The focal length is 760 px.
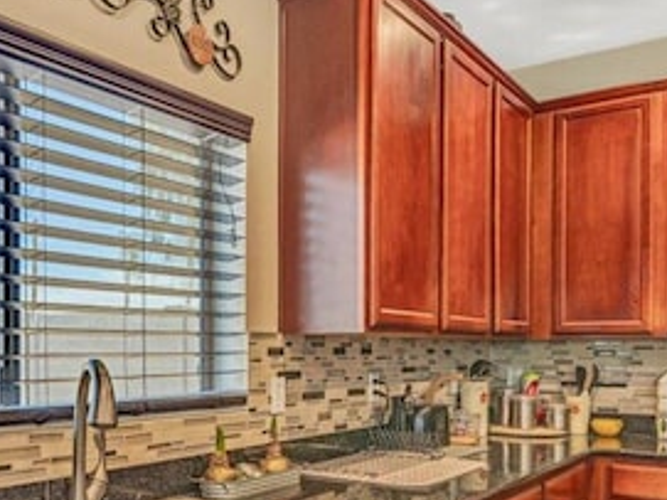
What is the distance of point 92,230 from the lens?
187 cm

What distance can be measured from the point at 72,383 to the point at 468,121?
185cm

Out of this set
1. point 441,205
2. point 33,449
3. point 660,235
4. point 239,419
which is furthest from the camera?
point 660,235

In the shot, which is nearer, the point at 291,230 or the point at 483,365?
the point at 291,230

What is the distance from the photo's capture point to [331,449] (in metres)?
2.60

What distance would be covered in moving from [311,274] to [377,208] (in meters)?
0.28

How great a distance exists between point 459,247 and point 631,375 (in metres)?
1.38

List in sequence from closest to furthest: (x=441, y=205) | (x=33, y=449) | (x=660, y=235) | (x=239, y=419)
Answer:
(x=33, y=449)
(x=239, y=419)
(x=441, y=205)
(x=660, y=235)

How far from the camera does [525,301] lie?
137 inches

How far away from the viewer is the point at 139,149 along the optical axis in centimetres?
204

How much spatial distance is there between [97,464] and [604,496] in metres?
2.14

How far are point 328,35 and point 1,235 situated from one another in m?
1.23

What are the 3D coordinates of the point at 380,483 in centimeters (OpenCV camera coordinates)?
(13, 67, 213)

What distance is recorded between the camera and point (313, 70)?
8.10ft

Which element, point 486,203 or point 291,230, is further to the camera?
point 486,203

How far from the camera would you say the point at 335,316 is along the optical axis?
90.6 inches

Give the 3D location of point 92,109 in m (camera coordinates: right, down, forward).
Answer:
(-0.61, -0.34, 1.90)

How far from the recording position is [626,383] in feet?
12.1

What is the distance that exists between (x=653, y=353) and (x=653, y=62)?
135 cm

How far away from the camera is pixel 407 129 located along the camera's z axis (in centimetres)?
256

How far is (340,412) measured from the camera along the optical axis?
8.96 ft

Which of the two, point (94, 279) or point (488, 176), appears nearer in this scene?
point (94, 279)

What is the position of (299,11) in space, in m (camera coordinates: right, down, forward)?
(-0.12, -0.74, 2.52)
